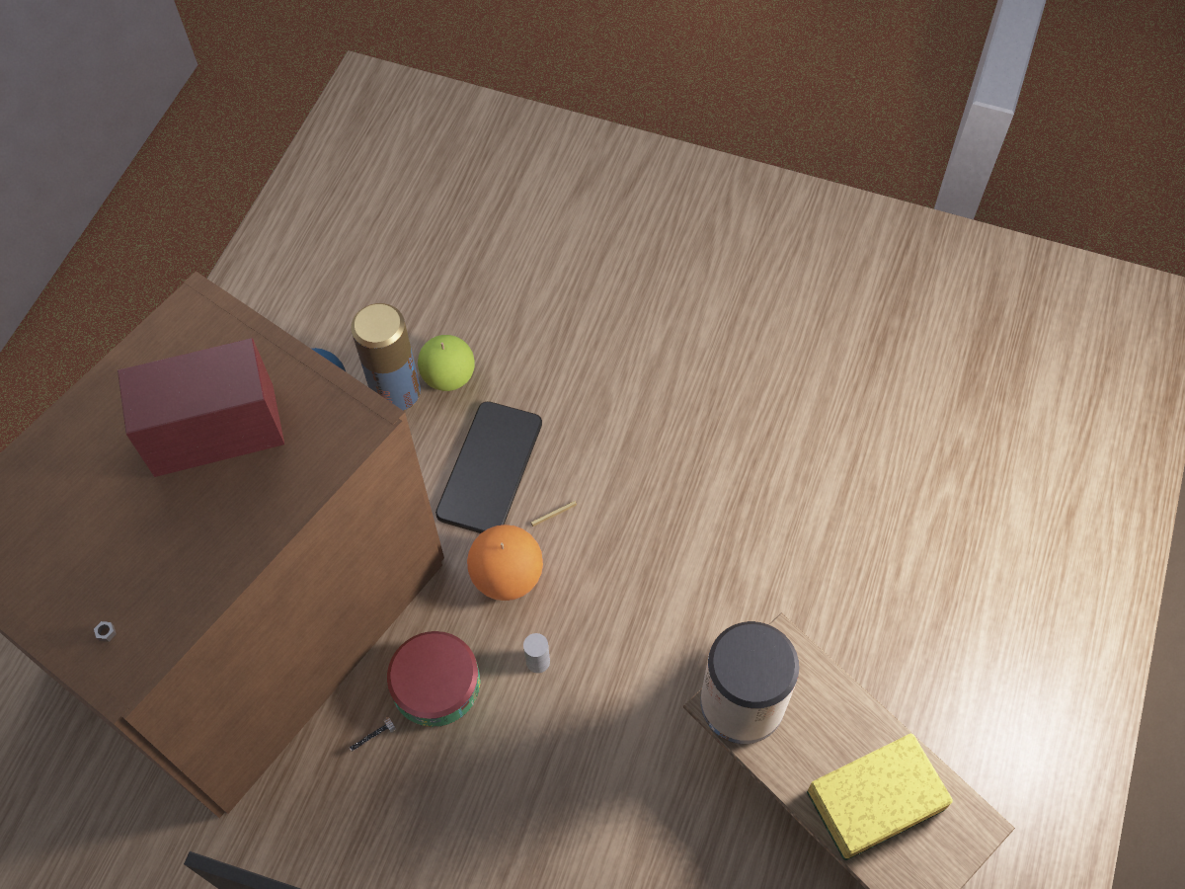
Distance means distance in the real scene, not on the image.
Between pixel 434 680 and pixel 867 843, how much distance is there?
1.359ft

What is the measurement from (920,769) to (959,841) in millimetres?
68

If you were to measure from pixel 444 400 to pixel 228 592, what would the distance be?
462 mm

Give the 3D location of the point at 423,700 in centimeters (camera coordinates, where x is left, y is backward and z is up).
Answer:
(15.6, -121.3, -23.6)

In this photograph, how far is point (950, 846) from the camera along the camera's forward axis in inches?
43.44

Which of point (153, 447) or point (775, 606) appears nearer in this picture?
point (153, 447)

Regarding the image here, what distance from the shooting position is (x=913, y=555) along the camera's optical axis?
4.317ft

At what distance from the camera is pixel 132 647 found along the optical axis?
97.0 cm

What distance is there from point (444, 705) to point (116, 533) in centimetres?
34.9

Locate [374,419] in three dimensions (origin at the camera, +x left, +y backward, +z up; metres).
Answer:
(0.176, -1.061, 0.020)

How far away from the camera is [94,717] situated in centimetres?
124.5

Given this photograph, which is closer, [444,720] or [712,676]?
[712,676]

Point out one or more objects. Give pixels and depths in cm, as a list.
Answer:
- can (434, 679): 122.3 cm
- phone (489, 467): 135.9 cm

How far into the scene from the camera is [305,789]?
121.0cm

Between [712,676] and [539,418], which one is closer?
[712,676]

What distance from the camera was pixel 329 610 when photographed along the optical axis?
114.3cm

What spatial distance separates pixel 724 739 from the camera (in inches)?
45.23

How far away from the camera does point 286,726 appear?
1204 millimetres
